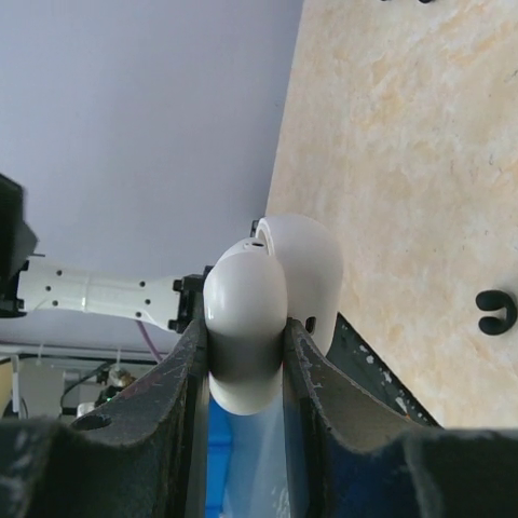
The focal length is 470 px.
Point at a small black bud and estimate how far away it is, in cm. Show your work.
Position in the image: (494, 304)
Opposite edges: (495, 290), (500, 334)
Size in pixels = √((500 - 495)² + (334 - 290)²) = 44 px
Physical size ≈ 2.6 cm
Distance = focal length × physical size / size in pixels = 470 × 2.6 / 44 = 27.8 cm
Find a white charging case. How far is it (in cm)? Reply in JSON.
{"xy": [246, 285], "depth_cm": 12.4}
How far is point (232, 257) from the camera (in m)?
0.13
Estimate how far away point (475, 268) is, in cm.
30.2
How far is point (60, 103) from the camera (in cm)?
73.9
